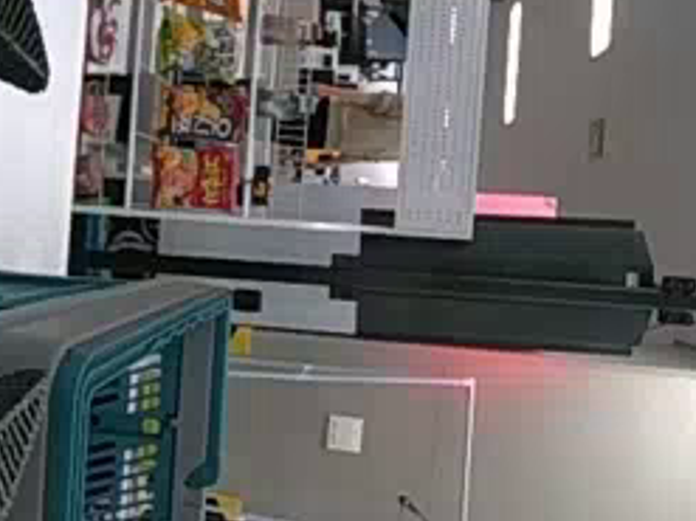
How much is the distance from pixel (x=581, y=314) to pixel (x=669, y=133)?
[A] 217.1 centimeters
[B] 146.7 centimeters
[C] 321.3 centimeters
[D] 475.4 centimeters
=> [A]
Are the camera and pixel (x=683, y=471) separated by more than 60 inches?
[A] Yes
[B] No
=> [A]
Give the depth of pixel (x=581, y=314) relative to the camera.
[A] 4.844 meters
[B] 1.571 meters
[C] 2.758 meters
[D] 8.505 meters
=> [B]
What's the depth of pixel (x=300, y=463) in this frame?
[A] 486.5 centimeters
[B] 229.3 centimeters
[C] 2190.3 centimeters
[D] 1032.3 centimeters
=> [B]
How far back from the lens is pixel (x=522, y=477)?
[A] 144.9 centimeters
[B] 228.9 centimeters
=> [B]
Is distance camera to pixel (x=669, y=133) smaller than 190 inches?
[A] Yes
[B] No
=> [A]
